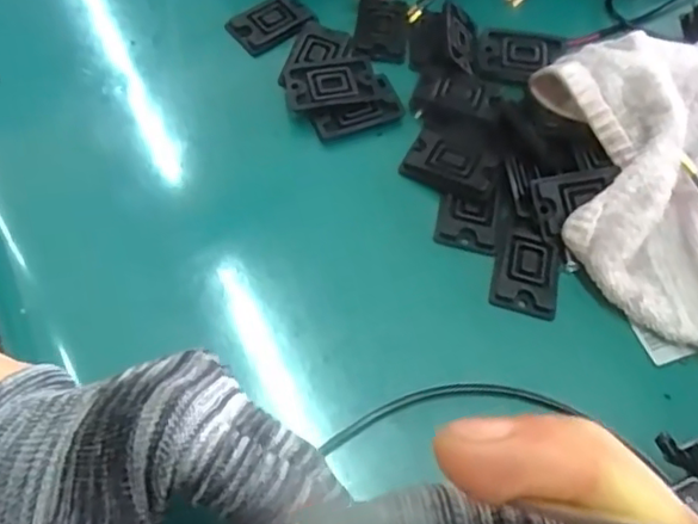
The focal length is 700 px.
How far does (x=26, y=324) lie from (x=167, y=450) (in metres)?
0.153

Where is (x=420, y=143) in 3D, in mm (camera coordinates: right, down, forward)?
(38, -65, 373)

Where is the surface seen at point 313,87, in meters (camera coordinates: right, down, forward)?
(-0.020, -0.098, 0.379)

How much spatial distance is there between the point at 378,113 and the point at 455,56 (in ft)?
0.185

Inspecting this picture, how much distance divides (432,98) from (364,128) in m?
0.043

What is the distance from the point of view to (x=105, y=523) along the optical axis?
219 millimetres

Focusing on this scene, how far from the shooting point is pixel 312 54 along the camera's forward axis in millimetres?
397

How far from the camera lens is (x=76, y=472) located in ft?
0.715

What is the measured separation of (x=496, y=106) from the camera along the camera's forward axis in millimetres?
382

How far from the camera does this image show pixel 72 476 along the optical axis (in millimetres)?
219

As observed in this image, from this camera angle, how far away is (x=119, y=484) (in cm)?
21.6

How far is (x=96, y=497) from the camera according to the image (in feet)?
0.712

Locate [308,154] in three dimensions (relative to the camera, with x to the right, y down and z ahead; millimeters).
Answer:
(-23, -63, 398)

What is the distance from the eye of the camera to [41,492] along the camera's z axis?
8.75 inches

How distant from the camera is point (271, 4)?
41.1cm
